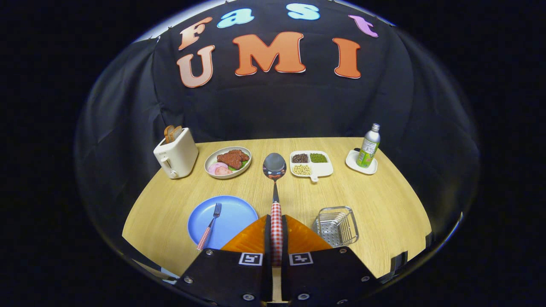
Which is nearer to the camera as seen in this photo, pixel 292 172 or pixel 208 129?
pixel 292 172

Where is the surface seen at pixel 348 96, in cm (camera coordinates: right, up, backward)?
(38.6, 38.7, -60.8)

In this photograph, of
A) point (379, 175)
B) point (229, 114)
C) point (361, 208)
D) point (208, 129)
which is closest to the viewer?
point (361, 208)

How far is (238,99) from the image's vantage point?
0.672 metres

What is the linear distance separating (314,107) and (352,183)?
1.608ft

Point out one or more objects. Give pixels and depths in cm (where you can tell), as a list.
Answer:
- spoon (274, 179)
- blue plate (226, 215): 34.3 cm

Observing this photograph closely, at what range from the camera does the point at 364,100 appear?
60.6cm

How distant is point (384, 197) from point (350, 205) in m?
0.139

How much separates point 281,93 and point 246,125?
0.290 meters

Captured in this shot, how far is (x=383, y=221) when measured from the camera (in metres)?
0.271

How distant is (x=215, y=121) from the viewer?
77.2 cm

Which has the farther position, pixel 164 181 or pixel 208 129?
pixel 208 129

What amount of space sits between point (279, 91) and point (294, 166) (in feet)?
1.473

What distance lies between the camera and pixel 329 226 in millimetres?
295

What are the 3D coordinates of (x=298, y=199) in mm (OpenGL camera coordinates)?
(65, -135, -390)

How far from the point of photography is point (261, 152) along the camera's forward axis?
619mm

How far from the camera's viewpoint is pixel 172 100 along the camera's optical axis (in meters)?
0.668

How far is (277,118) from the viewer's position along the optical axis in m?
0.735
